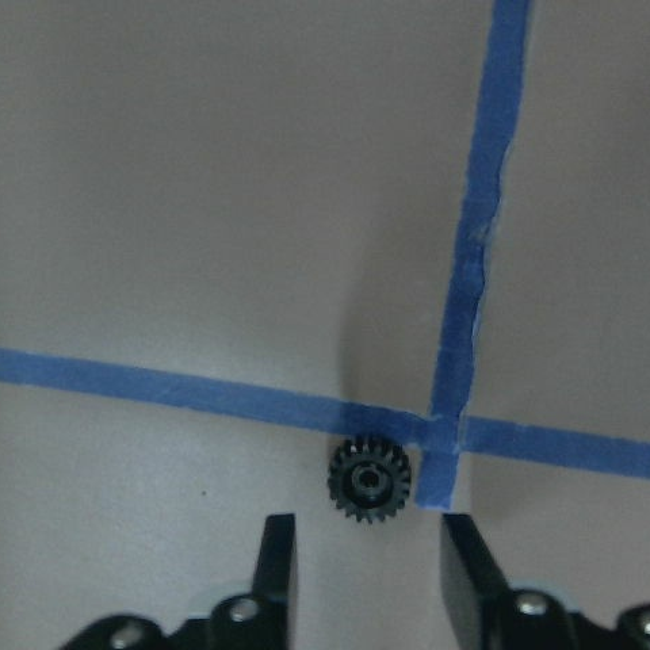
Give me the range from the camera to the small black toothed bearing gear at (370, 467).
6.5 in.
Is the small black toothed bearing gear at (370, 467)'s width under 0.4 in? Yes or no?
No.
